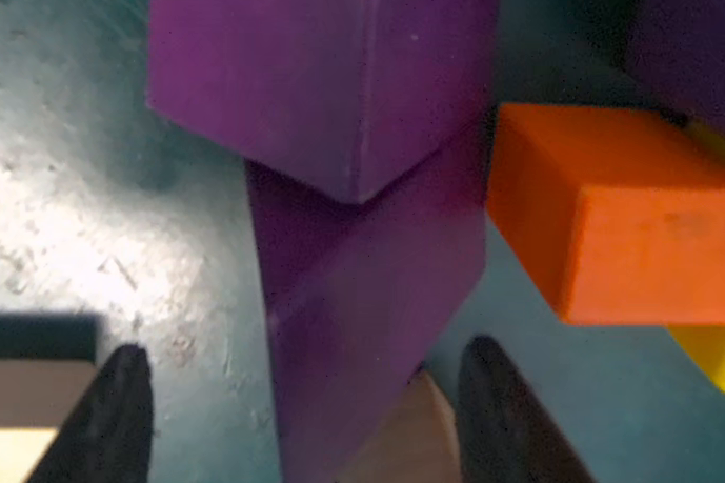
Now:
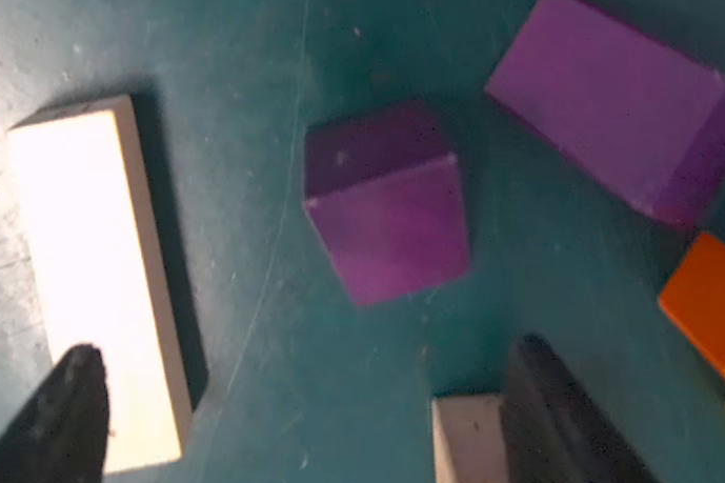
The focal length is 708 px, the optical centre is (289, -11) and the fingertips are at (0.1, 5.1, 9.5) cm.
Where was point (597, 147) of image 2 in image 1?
[279, 135]
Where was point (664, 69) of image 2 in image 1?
out of view
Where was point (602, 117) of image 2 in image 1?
[271, 88]
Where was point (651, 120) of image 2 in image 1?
[317, 71]
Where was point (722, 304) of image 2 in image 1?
[539, 216]
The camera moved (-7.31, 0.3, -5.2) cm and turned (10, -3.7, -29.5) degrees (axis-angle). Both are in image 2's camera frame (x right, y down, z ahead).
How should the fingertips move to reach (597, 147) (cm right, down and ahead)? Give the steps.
In image 1: (279, 135)
Lens distortion: small
Corrected for the turn = (279, 135) rotated by (-10, 3.7, 29.5) degrees = (217, 250)
Disparity in x = 217 − 597 = -380 px
Pixels from centre = 217 − 289 = -72 px
Depth = (focal length × move right − pixels from centre × move ahead) ÷ disparity = (708 × (-7.31) − (-72) × (-5.2)) ÷ (-380) = (-5175.48 − 374.4) ÷ (-380) = -5549.88 ÷ (-380) = 14.6 cm
Right of the camera ≈ 6.4 cm
Down from the camera ≈ 3.1 cm
Offset = (right, down, depth) − fingertips = (6.4, 3.1, 14.6) − (0.1, 5.1, 9.5) = (6.3, -2.0, 5.1) cm
Would the fingertips close on that exact spot? no
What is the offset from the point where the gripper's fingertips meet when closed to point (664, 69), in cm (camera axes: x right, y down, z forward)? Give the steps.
In image 1: out of view, so can't triangulate
Estimated depth ≈ 14.5 cm
Right of the camera = (x − centre x) × depth ÷ focal length = (664 − 289) × 14.5 ÷ 708 = 7.7 cm
Down from the camera = (y − centre y) × depth ÷ focal length = (69 − (-11)) × 14.5 ÷ 708 = 1.6 cm
Offset = (right, down, depth) − fingertips = (7.7, 1.6, 14.5) − (0.1, 5.1, 9.5) = (7.6, -3.5, 5.0) cm
Would the fingertips close on that exact spot? no
